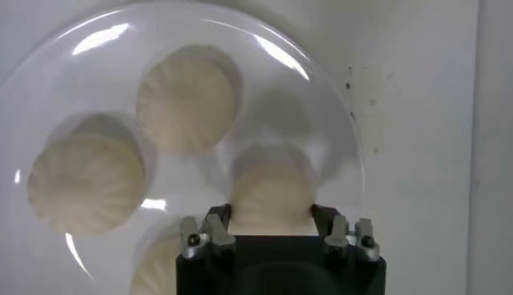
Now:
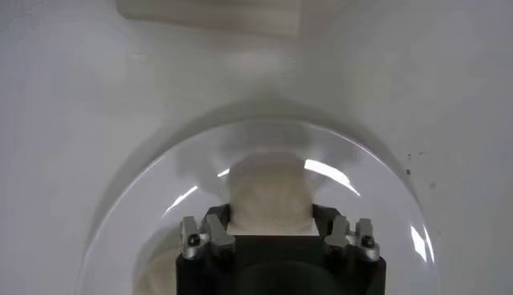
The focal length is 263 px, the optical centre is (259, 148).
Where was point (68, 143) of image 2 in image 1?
out of view
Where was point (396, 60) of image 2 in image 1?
out of view
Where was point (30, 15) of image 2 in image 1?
out of view
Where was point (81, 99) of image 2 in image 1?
out of view
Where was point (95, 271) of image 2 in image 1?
out of view
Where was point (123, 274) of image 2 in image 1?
[29, 159]
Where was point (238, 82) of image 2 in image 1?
out of view
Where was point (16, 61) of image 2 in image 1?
out of view
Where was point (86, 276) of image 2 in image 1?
out of view
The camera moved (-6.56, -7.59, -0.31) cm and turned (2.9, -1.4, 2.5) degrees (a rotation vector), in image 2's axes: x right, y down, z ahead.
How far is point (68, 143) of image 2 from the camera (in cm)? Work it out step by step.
In image 1: out of view, so can't triangulate
Depth by eye: about 22.7 cm
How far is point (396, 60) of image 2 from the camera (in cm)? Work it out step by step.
In image 1: out of view, so can't triangulate
Depth by eye: about 26.7 cm
